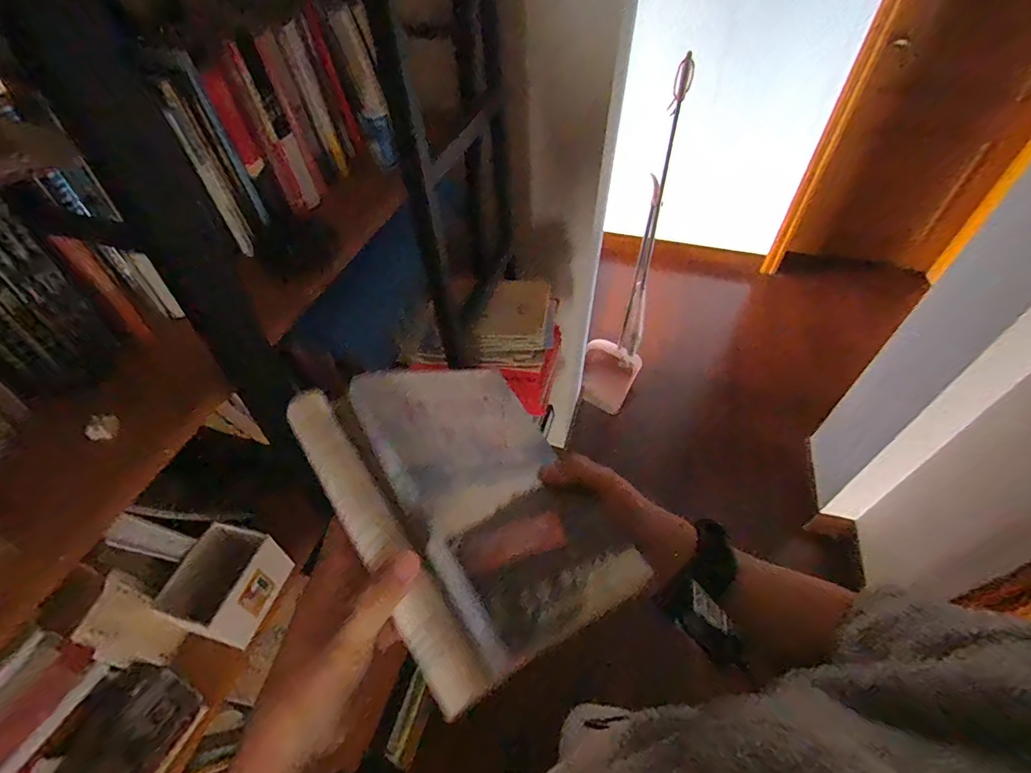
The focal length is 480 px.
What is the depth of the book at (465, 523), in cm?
30.2
